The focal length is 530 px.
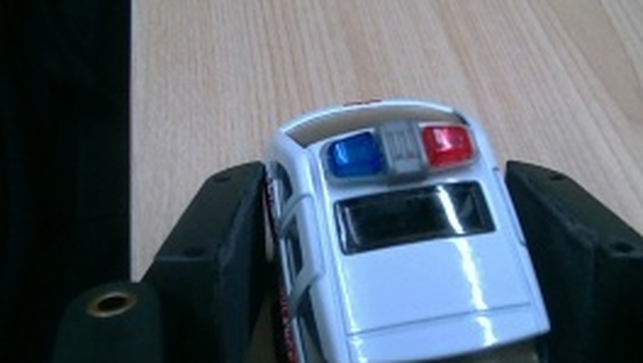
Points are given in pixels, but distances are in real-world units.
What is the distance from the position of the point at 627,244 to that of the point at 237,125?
0.291 ft

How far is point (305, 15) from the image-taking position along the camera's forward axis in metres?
0.146

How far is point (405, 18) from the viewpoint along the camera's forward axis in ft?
0.474

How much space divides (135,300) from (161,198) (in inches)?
2.37

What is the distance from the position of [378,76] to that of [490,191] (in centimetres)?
6.5

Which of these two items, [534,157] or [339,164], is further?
[534,157]

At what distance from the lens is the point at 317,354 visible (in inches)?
2.83

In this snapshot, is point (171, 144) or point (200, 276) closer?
point (200, 276)

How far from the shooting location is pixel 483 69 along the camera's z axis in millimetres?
135

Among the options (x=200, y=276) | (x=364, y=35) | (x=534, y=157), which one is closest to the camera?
(x=200, y=276)

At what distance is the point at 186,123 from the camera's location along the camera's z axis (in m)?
0.129

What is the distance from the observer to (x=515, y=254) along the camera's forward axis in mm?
72

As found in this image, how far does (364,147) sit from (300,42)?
0.235 feet

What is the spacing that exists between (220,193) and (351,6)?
0.280 ft

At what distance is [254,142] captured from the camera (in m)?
0.126

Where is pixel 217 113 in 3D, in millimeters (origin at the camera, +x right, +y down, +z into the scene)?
(-25, -17, 131)

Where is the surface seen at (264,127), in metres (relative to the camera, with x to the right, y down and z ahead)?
(-0.014, -0.013, 0.128)

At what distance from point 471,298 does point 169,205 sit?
0.241 ft

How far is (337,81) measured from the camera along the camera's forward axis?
134 mm

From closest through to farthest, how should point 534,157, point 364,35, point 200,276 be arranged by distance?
point 200,276 → point 534,157 → point 364,35

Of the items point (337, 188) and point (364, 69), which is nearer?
point (337, 188)

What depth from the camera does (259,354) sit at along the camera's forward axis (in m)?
0.090

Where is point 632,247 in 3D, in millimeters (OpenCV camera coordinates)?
(39, 8, 65)
